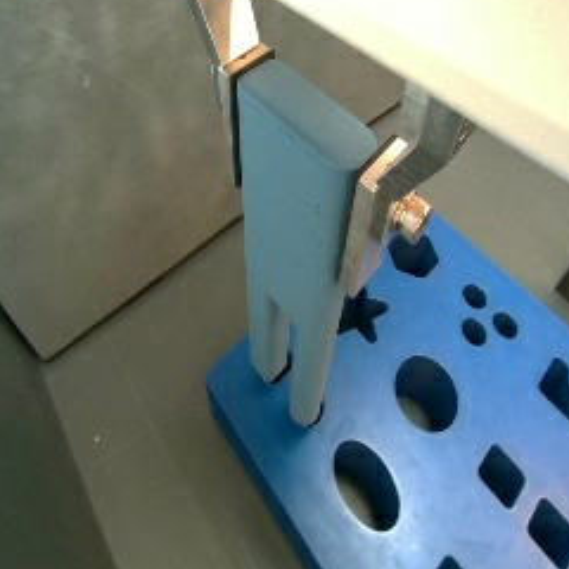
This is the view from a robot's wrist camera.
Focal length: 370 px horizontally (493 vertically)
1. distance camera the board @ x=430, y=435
It's about 23.8 centimetres away.
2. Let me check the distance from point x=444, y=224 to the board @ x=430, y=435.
15.2 centimetres
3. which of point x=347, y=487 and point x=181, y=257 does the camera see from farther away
My answer is point x=181, y=257.
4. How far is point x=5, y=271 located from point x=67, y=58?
I'd say 13.2 centimetres.
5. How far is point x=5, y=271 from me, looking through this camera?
Its depth is about 27.6 centimetres.
